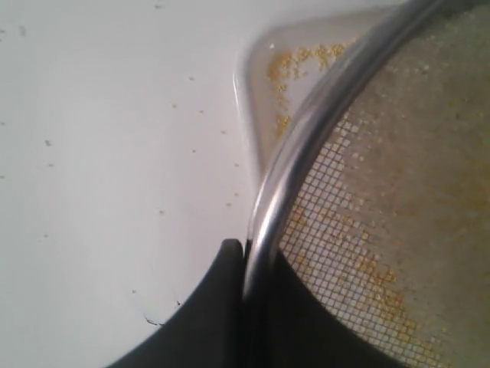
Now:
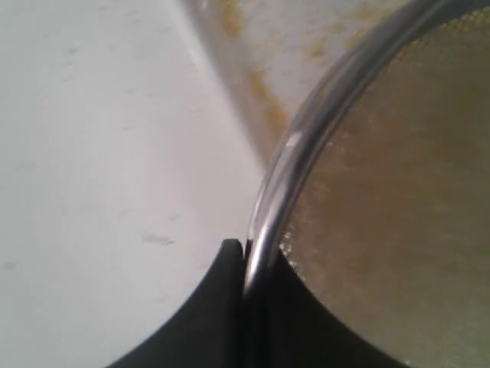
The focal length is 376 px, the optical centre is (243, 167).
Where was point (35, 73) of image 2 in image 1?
[30, 162]
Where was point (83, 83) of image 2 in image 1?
[75, 175]
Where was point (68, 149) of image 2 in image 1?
[50, 233]
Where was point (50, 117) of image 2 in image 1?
[37, 203]
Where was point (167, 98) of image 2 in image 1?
[152, 195]
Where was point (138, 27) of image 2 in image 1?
[134, 131]
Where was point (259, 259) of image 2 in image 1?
moved
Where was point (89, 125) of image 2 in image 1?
[75, 213]
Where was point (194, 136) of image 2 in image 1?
[174, 231]
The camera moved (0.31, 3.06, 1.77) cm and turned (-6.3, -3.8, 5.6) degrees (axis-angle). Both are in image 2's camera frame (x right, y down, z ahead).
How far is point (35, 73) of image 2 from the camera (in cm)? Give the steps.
In image 1: (30, 162)
Lens distortion: small
With the camera's turn undone = (30, 162) rotated by (6.3, 3.8, -5.6) degrees = (59, 140)
Parallax in y = 140 − 73 = 67 px
Pixels from centre = 140 − 167 = -27 px
Depth = (focal length × move down − pixels from centre × move ahead) / parallax = (376 × 3.06 − (-27) × 1.77) / 67 = (1150.56 − (-47.79)) / 67 = 1198.35 / 67 = 17.9 cm
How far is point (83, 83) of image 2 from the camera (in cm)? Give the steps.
In image 1: (75, 175)
Lens distortion: small
With the camera's turn undone = (75, 175) rotated by (6.3, 3.8, -5.6) degrees = (103, 149)
Parallax in y = 149 − 83 = 66 px
Pixels from centre = 149 − 167 = -18 px
Depth = (focal length × move down − pixels from centre × move ahead) / parallax = (376 × 3.06 − (-18) × 1.77) / 66 = (1150.56 − (-31.86)) / 66 = 1182.42 / 66 = 17.9 cm
